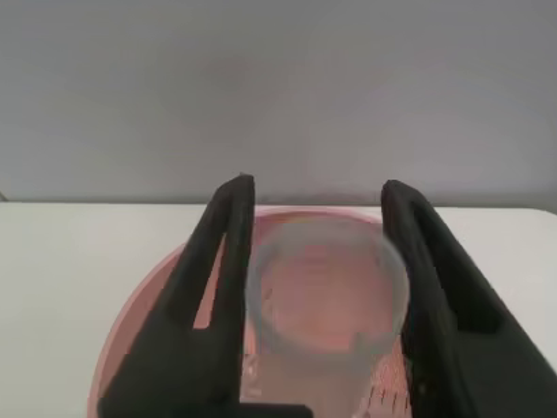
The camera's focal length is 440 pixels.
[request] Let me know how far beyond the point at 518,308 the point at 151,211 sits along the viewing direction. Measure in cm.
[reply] 5.6
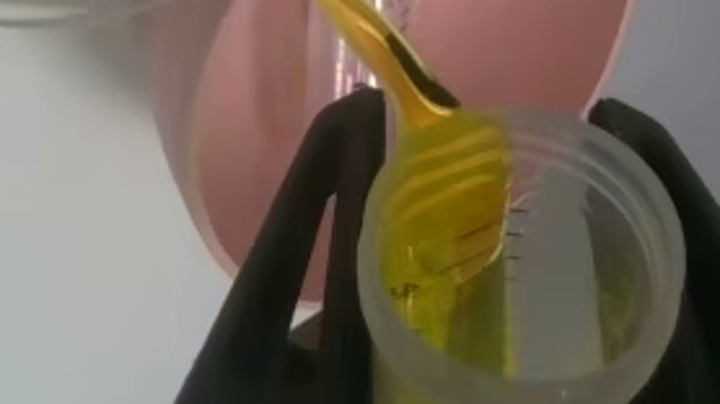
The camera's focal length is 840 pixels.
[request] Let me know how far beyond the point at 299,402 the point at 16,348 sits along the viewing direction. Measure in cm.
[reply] 20.8
